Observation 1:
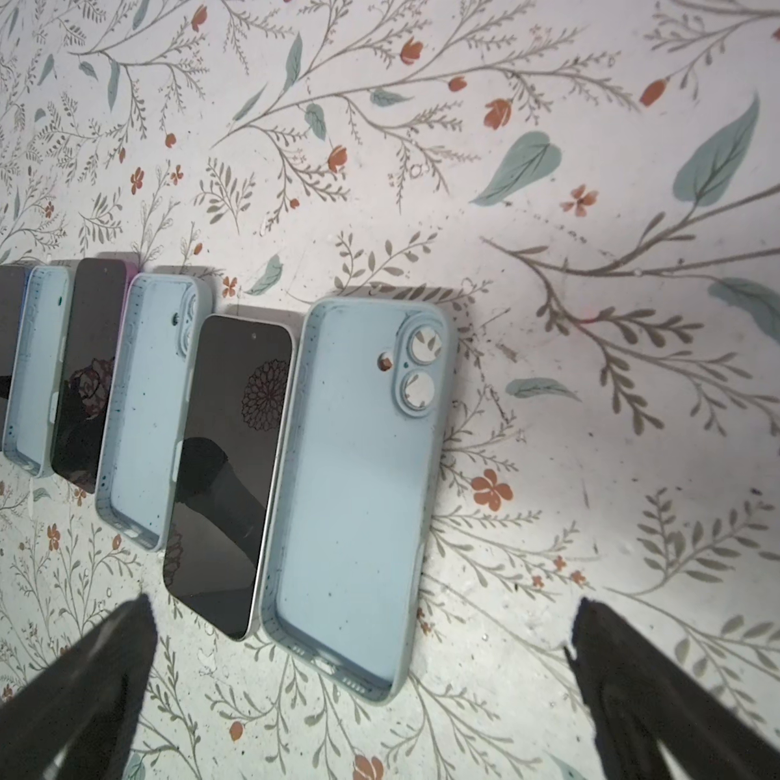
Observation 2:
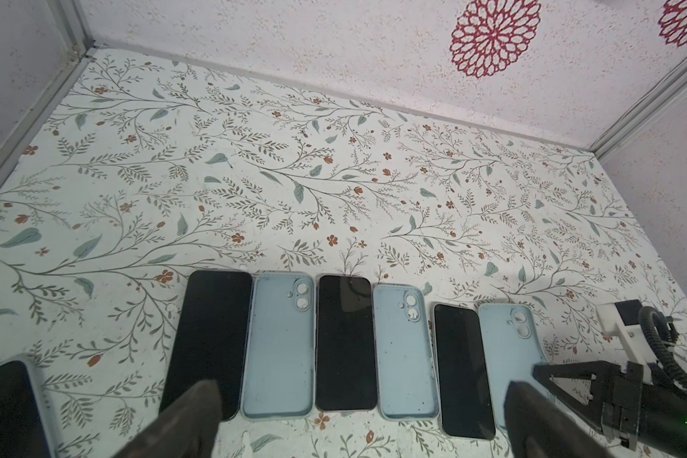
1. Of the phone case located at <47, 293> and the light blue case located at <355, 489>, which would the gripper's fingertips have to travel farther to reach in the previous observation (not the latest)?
the phone case
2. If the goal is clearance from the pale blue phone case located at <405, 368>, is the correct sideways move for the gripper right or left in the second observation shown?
left
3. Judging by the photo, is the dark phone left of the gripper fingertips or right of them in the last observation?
left
